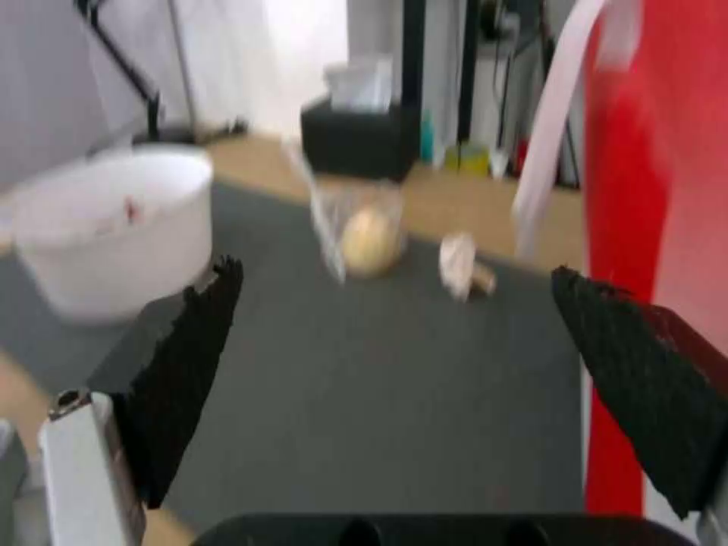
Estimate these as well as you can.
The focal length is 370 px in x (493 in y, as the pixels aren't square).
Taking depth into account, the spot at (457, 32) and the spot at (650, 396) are one hundred forty-four centimetres apart.
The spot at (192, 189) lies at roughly fifty-three centimetres from the camera.
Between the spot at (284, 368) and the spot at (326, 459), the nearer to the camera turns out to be the spot at (326, 459).
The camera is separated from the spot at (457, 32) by one hundred thirty-three centimetres.
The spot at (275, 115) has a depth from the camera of ninety-five centimetres.
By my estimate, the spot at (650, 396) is eight centimetres from the camera.
